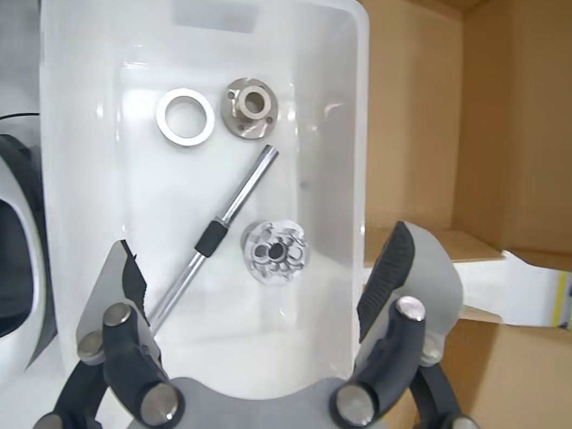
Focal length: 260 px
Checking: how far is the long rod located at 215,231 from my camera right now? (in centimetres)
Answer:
around 24.2 centimetres
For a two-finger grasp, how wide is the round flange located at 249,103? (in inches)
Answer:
around 2.2 inches
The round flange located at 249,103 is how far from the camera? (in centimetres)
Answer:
around 24.7 centimetres
